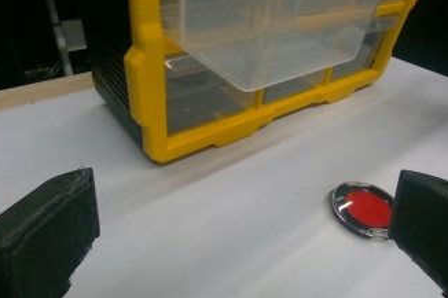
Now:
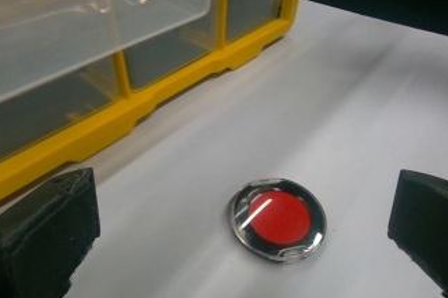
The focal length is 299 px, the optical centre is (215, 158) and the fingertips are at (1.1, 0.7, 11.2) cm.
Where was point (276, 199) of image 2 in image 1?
[366, 196]
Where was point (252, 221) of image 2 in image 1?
[347, 207]
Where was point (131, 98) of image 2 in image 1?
[259, 109]
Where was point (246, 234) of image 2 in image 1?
[343, 214]
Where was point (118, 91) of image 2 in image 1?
[253, 103]
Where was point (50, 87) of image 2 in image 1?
[203, 92]
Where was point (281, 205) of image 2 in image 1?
[369, 201]
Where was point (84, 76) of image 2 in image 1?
[224, 89]
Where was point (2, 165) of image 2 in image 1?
[181, 135]
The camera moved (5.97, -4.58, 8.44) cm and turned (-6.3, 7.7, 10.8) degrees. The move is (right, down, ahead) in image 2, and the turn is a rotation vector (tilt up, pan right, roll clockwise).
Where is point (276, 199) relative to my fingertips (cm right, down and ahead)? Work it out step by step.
Match in image 1: (366, 196)
Lens distortion: small
Corrected for the turn = (366, 196) rotated by (6.3, -7.7, -10.8) degrees = (319, 138)
Disparity in y = 138 − 199 = -61 px
Pixels from centre = 138 − 158 = -20 px
Depth = (focal length × move down − pixels from centre × move ahead) / disparity = (299 × (-4.58) − (-20) × 8.44) / (-61) = (-1369.42 − (-168.8)) / (-61) = -1200.62 / (-61) = 19.7 cm
Right of the camera = (x − centre x) × depth / focal length = (276 − 215) × 19.7 / 299 = 4.0 cm
Down from the camera = (y − centre y) × depth / focal length = (199 − 158) × 19.7 / 299 = 2.7 cm
Offset = (right, down, depth) − fingertips = (4.0, 2.7, 19.7) − (1.1, 0.7, 11.2) = (2.9, 2.0, 8.5) cm
Would the fingertips close on that exact spot? no
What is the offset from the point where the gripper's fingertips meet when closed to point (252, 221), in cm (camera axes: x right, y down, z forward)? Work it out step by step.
Match in image 1: (347, 207)
Lens distortion: small
Corrected for the turn = (347, 207) rotated by (6.3, -7.7, -10.8) degrees = (304, 152)
Disparity in y = 152 − 221 = -69 px
Pixels from centre = 152 − 158 = -6 px
Depth = (focal length × move down − pixels from centre × move ahead) / disparity = (299 × (-4.58) − (-6) × 8.44) / (-69) = (-1369.42 − (-50.64)) / (-69) = -1318.78 / (-69) = 19.1 cm
Right of the camera = (x − centre x) × depth / focal length = (252 − 215) × 19.1 / 299 = 2.4 cm
Down from the camera = (y − centre y) × depth / focal length = (221 − 158) × 19.1 / 299 = 4.0 cm
Offset = (right, down, depth) − fingertips = (2.4, 4.0, 19.1) − (1.1, 0.7, 11.2) = (1.3, 3.3, 7.9) cm
Would the fingertips close on that exact spot? no
